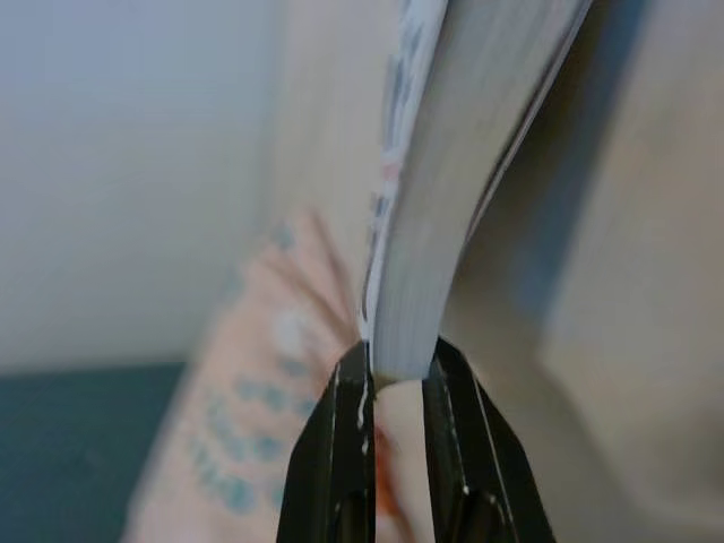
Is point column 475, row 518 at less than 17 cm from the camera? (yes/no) yes
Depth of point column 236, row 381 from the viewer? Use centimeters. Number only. 27.1
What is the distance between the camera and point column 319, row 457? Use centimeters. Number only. 7.3
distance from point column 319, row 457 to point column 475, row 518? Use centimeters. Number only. 2.6
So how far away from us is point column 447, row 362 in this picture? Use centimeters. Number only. 8.7
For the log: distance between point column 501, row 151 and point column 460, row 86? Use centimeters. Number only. 1.3
